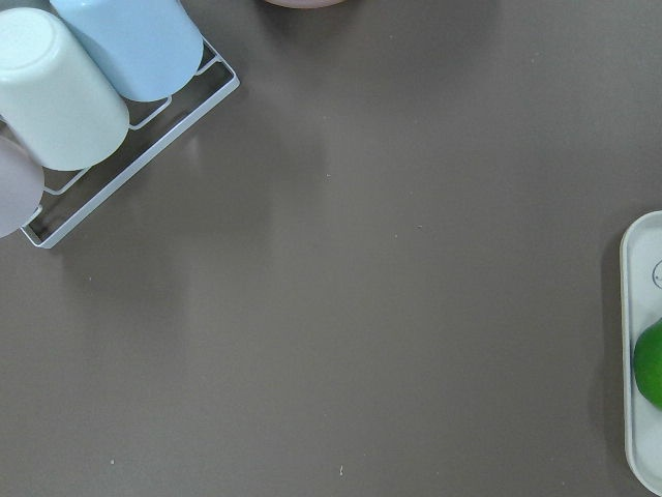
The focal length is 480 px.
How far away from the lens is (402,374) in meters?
0.391

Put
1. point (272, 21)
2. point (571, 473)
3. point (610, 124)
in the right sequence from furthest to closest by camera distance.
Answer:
point (272, 21) > point (610, 124) > point (571, 473)

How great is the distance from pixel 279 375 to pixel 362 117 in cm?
23.1

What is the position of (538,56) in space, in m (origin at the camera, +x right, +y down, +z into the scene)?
(0.181, -0.170, 0.419)

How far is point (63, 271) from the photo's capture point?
1.369 ft

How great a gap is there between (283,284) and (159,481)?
0.188m

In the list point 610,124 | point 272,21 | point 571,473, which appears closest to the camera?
point 571,473

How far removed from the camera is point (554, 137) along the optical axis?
409 mm

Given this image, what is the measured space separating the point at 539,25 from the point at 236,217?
31.5 cm

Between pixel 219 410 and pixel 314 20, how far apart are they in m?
0.350

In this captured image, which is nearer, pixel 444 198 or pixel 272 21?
pixel 444 198

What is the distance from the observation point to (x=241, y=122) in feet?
1.398

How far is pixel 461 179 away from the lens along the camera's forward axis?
1.342ft

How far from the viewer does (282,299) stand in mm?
404

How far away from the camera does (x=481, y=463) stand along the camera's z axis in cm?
37.9

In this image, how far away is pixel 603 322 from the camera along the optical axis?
1.271ft

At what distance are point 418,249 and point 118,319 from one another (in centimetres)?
26.1

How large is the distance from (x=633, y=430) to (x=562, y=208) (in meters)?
0.182

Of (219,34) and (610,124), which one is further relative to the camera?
(219,34)

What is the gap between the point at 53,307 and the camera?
0.414 metres

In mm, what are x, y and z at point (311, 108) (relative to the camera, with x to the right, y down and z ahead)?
(-17, -126, 424)

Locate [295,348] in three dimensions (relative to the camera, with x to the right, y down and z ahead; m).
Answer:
(-0.030, 0.080, 0.398)

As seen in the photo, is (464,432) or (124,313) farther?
(124,313)
